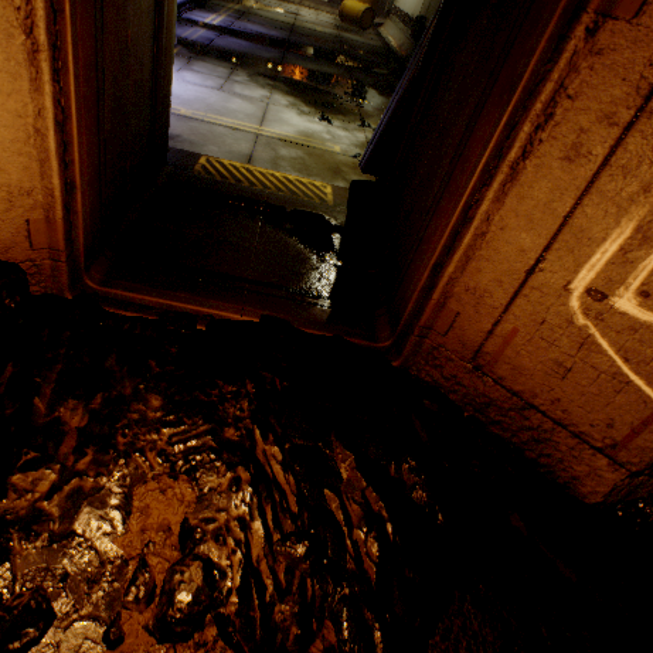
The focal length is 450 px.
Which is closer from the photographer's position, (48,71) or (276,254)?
(48,71)

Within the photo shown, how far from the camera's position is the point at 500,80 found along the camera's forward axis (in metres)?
2.07

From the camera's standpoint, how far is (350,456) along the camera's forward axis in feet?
6.85

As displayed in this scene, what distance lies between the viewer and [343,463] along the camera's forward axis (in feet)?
6.83

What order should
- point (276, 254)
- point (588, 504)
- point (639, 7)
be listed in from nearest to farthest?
point (639, 7), point (588, 504), point (276, 254)

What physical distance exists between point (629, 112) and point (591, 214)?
0.40 metres

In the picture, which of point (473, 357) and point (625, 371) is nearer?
point (625, 371)

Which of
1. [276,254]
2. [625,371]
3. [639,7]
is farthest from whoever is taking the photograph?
[276,254]

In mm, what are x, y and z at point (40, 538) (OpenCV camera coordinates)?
(-959, 703, 1488)

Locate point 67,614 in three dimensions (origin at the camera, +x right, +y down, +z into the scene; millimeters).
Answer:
(-805, 880, 1403)

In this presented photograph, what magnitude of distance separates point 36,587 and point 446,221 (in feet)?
7.39

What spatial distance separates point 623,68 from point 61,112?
7.48ft

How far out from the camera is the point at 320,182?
481 cm

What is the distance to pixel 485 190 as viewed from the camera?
2145 millimetres

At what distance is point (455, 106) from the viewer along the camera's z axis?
2.68m

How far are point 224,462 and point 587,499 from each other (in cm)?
189

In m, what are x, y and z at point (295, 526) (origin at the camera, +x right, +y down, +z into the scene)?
(-0.13, 0.77, 1.83)

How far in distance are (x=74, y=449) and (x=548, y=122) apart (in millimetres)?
2350

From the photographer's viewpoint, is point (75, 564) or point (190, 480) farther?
point (190, 480)

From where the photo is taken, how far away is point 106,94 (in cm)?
231

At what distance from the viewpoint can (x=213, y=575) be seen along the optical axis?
158 cm

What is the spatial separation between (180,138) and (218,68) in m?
3.50

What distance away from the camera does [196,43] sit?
838 cm
